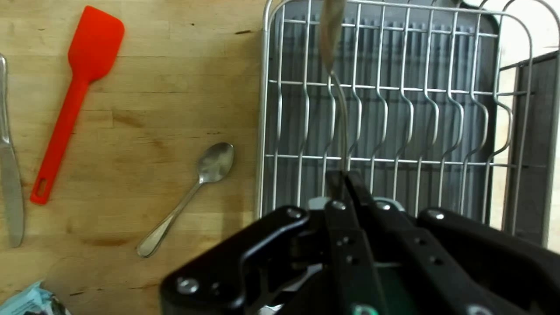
Operator: How far away does the knife at pixel (11, 184) sit from the point where this was shot, in centimetres? Reply in plain English.
Robot: The distance from the camera to the knife at pixel (11, 184) is 41.3 centimetres.
Operator: Is the red spatula at pixel (83, 83) more than 20 centimetres from where the picture was taken?
Robot: Yep.
Operator: What's the length of the vector from the knife at pixel (11, 184) to the red spatula at pixel (83, 83), in centimetres? Reply in plain English.
Robot: The segment joining the knife at pixel (11, 184) and the red spatula at pixel (83, 83) has a length of 16.0 centimetres.
Operator: Pixel (161, 99) is how far from the camera, in centimetres? Reply in plain English.
Robot: The z-distance from the camera to pixel (161, 99) is 42.5 centimetres.
Operator: Tell me the distance from the viewpoint to pixel (504, 43). I need it in centimetres. Reply in plain English.
Robot: The range from the camera to pixel (504, 43) is 42.8 centimetres.
Operator: Find the depth of pixel (129, 272). I need it in centimetres. Reply in plain English.
Robot: Looking through the camera, pixel (129, 272) is about 43.3 centimetres away.
Operator: So how far away from us is pixel (190, 29) in this picture, in centimetres? Reply in plain English.
Robot: The distance from the camera to pixel (190, 29) is 42.3 centimetres.
